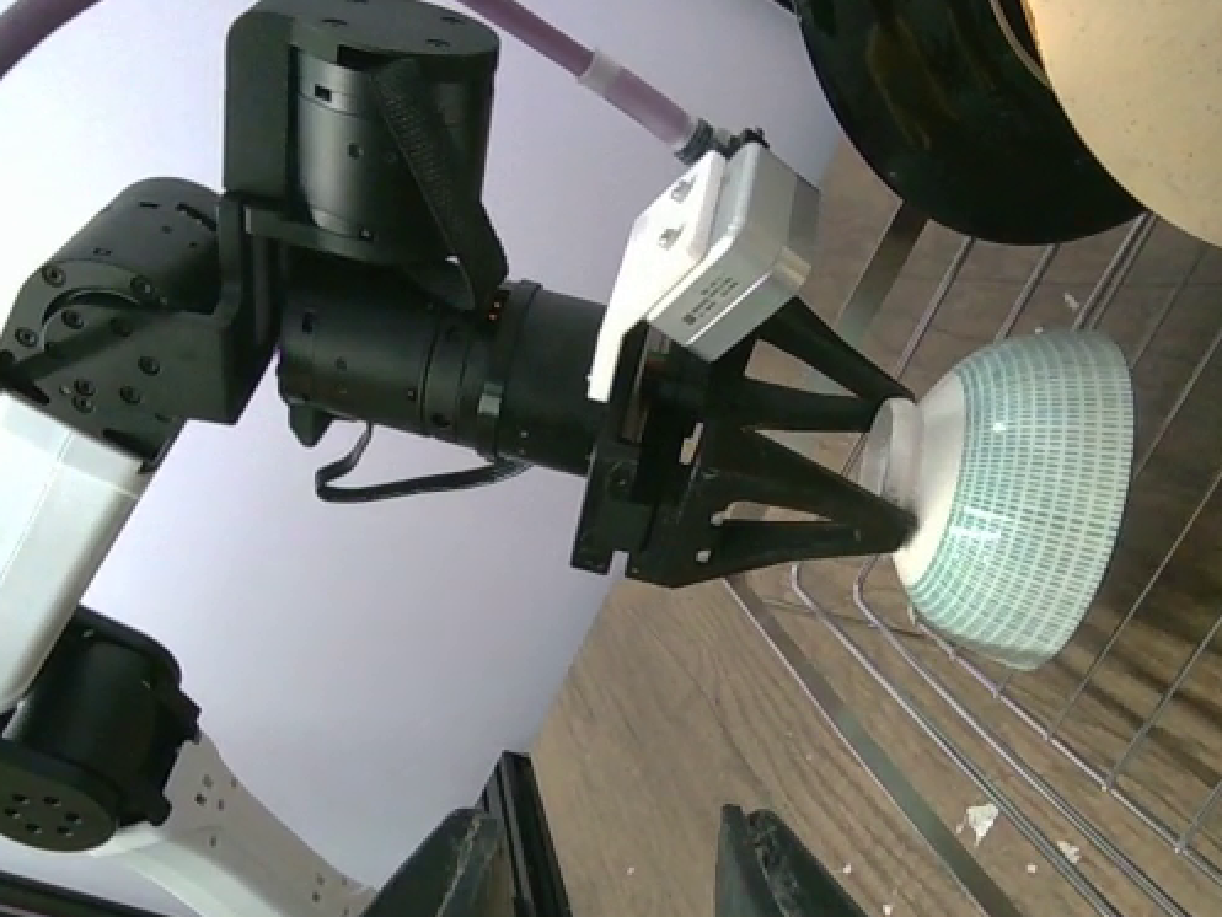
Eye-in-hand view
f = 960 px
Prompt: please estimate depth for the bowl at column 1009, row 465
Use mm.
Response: 273 mm

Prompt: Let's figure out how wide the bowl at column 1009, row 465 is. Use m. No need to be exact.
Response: 0.09 m

